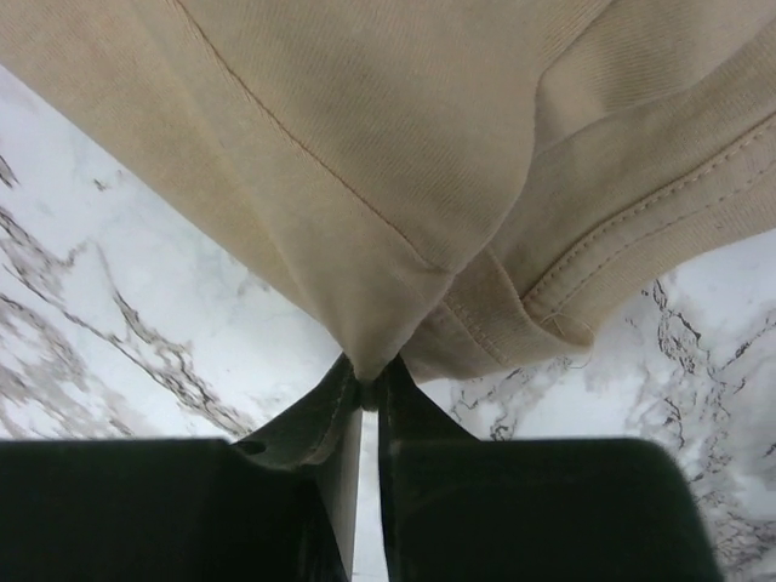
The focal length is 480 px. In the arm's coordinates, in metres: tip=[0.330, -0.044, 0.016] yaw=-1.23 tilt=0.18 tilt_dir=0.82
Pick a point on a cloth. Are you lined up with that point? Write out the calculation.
Cloth: at (458, 176)
Spot straight below the gripper: (372, 349)
Gap right in the picture ≈ 0.021 m
Gap up in the picture ≈ 0.067 m
Picture right, in the arm's axes = (cos(yaw), sin(yaw)) = (cos(-1.23), sin(-1.23)) = (0.334, -0.942)
Picture up, in the arm's axes = (-sin(yaw), cos(yaw)) = (0.942, 0.334)
Move = gap right · picture right + gap up · picture up = 0.021 · (0.334, -0.942) + 0.067 · (0.942, 0.334) = (0.070, 0.003) m
New position = tip + move = (0.330, -0.044) + (0.070, 0.003) = (0.400, -0.041) m
Distance to move = √(0.070² + 0.003²) = 0.070 m
Lined up (within 0.02 m)? 0.070 ≥ 0.02, so no
